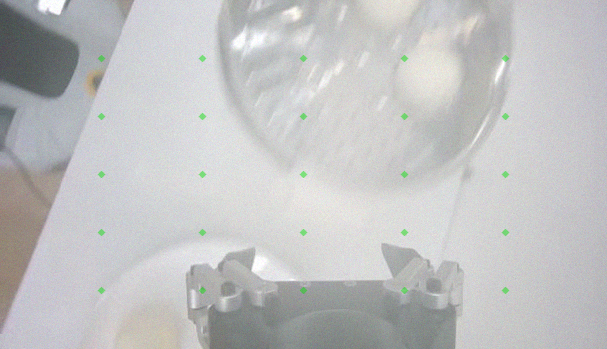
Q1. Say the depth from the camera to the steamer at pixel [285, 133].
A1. 32.3 centimetres

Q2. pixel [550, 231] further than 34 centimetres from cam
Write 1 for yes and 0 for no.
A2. 1

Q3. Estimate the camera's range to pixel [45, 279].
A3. 38.4 centimetres

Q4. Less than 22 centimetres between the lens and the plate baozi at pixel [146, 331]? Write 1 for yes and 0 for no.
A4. 0

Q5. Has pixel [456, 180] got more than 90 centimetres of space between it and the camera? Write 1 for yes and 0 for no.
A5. 0

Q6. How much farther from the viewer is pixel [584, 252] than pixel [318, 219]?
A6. 14.0 centimetres

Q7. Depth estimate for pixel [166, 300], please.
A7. 41.6 centimetres

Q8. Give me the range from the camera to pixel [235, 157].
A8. 45.2 centimetres

